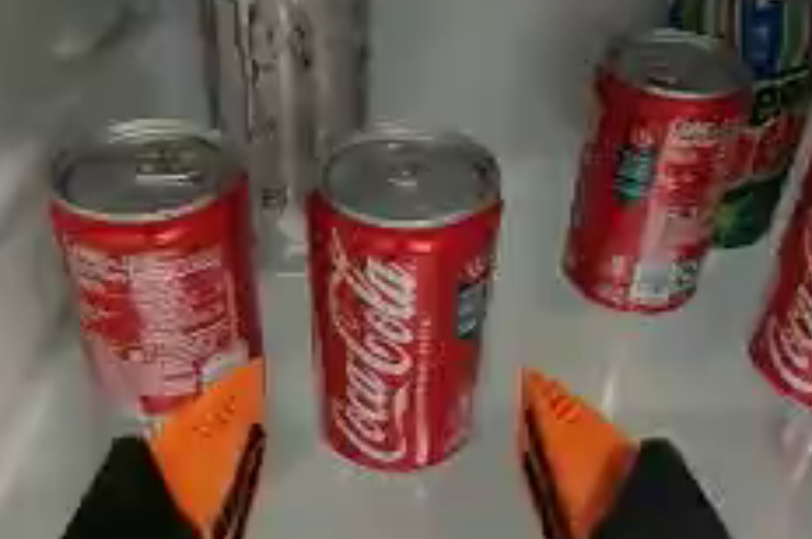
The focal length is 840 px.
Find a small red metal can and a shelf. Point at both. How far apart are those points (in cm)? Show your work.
Small red metal can: pixel (400, 313), depth: about 23.6 cm
Shelf: pixel (397, 526), depth: about 26.8 cm
Gap across the image: about 7.0 cm
Depth gap = 26.8 - 23.6 = 3.2 cm
Total distance = sqrt(gap across the image^2 + depth gap^2) = sqrt(7.0^2 + 3.2^2) = 7.7 cm
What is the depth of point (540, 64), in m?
0.39
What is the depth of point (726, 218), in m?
0.36
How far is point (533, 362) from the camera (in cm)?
33.1
